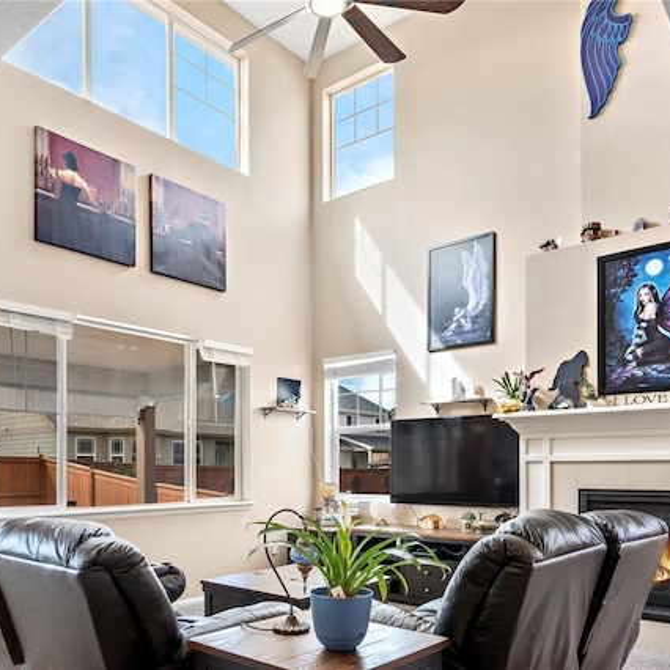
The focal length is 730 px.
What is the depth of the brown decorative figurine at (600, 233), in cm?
554.7
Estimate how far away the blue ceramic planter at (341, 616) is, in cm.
243.9
